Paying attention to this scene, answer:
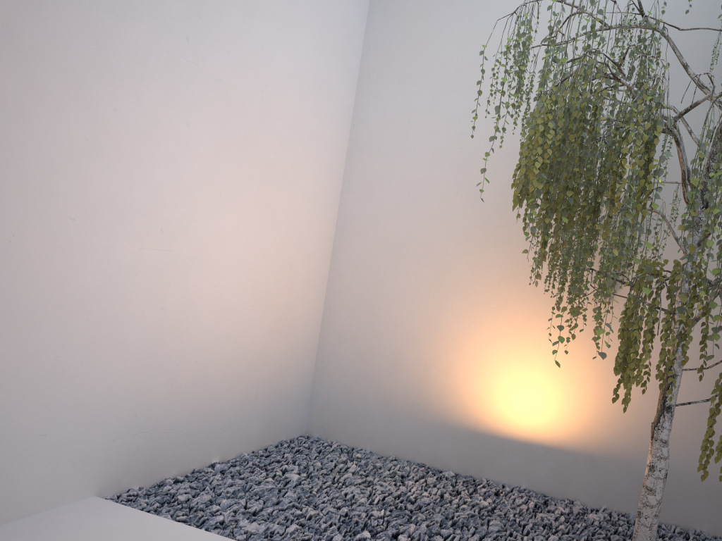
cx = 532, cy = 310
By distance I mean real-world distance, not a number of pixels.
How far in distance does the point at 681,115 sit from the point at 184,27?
226 centimetres

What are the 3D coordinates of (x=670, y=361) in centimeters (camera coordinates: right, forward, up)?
(49, 201, -17)

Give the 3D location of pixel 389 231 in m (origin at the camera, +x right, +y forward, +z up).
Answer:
(-0.92, 3.90, 0.52)

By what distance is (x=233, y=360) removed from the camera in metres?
3.32

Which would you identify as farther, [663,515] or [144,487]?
[663,515]

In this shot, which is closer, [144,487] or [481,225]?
[144,487]

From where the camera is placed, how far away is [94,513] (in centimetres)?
250

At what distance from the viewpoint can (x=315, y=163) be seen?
3701 mm

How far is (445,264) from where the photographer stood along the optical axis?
379 centimetres

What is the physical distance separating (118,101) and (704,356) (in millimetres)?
2572

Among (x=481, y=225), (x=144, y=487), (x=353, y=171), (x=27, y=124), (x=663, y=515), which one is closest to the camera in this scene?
(x=27, y=124)

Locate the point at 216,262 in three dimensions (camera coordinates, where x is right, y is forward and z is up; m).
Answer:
(-1.63, 3.08, 0.25)

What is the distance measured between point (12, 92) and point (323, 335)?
7.24 feet

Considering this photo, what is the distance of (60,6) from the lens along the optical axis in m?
2.19

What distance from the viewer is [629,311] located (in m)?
2.08

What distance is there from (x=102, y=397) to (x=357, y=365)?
5.05 feet

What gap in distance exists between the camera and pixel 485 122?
12.2 ft

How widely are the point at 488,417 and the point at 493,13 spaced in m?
2.52

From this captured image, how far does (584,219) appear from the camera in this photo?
214cm

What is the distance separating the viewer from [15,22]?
6.75 feet

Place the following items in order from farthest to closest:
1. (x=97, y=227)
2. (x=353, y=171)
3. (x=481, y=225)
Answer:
1. (x=353, y=171)
2. (x=481, y=225)
3. (x=97, y=227)

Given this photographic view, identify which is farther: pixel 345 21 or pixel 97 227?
pixel 345 21

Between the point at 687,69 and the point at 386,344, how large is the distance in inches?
94.9
